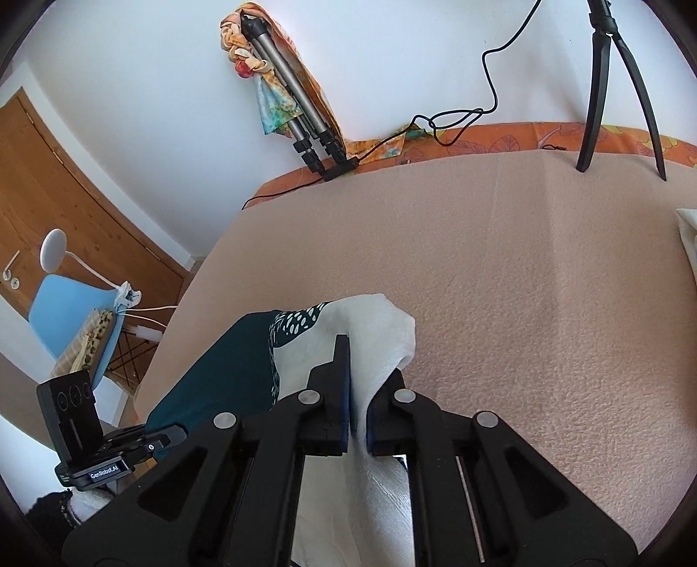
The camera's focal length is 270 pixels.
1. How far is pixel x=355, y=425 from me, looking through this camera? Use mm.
83 mm
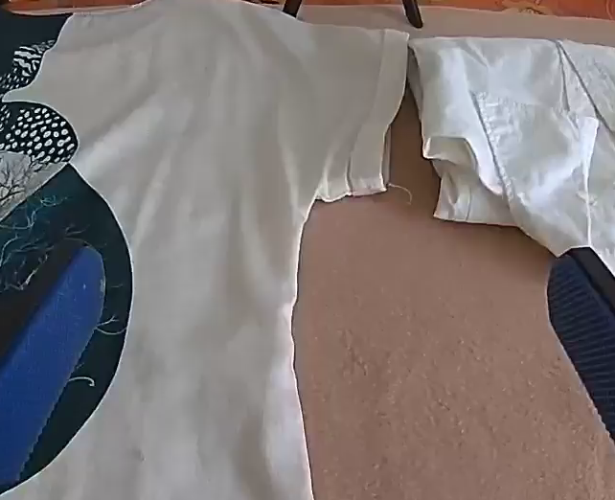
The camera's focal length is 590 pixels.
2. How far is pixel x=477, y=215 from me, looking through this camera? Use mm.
334 mm
